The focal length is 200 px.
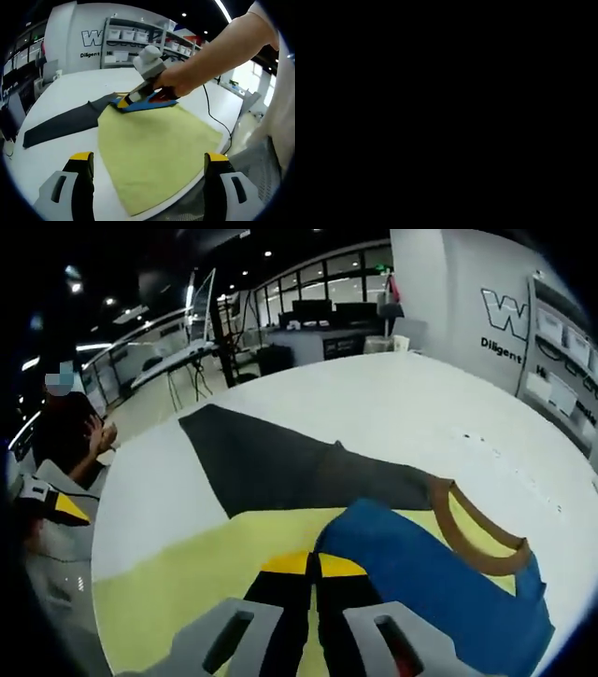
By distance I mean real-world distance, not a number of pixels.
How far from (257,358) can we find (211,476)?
2.647m

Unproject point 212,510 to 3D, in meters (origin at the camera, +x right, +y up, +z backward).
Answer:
(-0.100, -0.050, -0.182)

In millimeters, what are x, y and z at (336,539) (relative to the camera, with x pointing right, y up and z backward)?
(20, -58, -142)

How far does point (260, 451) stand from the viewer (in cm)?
24.5

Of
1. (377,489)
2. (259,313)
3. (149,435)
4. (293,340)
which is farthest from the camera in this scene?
(259,313)

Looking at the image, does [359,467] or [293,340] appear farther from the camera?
[293,340]

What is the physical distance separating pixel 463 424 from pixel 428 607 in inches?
12.06

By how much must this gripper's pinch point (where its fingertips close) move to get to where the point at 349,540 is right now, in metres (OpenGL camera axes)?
(0.019, -0.003, -0.013)

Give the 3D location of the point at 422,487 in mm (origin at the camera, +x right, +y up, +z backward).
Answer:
(115, -25, -179)

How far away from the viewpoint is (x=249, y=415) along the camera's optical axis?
33.0cm

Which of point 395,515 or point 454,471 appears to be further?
point 454,471

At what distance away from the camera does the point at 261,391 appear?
409 mm

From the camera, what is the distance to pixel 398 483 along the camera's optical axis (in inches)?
7.30

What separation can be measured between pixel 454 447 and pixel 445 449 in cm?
2.0

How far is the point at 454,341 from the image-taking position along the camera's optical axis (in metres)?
1.447

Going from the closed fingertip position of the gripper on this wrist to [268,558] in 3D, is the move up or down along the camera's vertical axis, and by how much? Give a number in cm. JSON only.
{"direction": "down", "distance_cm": 2.0}

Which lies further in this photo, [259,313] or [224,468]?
[259,313]

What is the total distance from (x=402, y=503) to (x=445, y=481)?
0.207ft

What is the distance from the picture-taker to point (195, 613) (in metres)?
0.103

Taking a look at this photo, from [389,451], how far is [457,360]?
241.9 cm

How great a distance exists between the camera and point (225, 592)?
0.121 m

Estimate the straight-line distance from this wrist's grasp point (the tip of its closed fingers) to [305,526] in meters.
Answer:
0.038

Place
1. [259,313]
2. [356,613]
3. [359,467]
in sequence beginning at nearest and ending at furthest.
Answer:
[356,613] → [359,467] → [259,313]

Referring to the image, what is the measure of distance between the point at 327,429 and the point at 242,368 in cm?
394.1

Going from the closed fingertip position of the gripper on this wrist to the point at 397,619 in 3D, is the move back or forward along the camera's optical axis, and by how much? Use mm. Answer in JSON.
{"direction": "back", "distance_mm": 82}

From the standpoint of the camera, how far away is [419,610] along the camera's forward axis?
9.4 cm

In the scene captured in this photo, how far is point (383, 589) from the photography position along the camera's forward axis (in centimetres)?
11.2
